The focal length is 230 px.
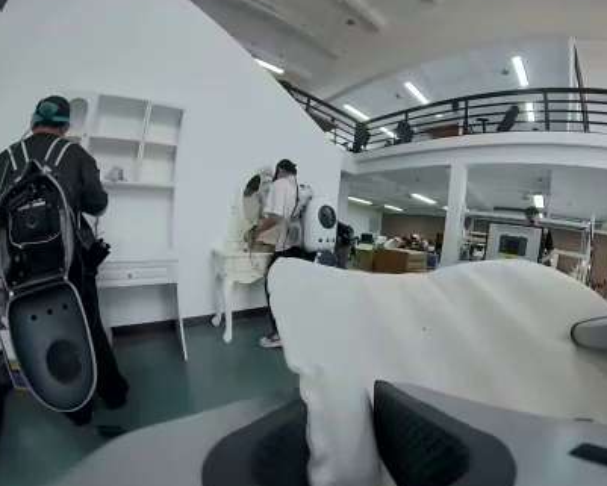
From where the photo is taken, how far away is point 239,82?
81.23 inches

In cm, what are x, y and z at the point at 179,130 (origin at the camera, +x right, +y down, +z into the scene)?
(-101.8, -91.1, 174.8)

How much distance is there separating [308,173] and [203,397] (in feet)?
7.641

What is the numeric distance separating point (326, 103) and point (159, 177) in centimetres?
367.0

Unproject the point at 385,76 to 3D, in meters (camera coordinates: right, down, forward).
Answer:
(1.670, -3.840, 4.466)

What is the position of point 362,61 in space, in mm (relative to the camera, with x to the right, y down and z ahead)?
(1190, -4326, 4634)

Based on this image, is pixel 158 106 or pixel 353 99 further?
pixel 353 99

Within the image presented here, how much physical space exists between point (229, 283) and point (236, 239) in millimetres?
504

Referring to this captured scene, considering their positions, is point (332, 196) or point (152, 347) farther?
point (332, 196)

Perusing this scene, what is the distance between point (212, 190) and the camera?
2.083 meters

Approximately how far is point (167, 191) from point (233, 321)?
1.345m

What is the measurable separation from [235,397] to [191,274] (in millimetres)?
1210

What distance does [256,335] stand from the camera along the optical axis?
77.99 inches

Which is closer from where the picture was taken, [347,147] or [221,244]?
[221,244]

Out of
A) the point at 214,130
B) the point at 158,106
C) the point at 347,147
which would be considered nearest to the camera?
the point at 158,106

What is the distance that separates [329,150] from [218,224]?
1574 millimetres

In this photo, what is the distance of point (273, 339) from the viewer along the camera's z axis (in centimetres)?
187.2

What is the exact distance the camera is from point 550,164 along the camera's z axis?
1.911 metres

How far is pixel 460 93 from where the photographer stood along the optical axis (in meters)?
4.816

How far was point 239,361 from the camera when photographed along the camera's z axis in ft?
5.131

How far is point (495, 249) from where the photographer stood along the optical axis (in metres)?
1.319

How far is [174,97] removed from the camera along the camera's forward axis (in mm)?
1779

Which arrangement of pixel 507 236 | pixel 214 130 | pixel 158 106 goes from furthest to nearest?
pixel 214 130
pixel 158 106
pixel 507 236
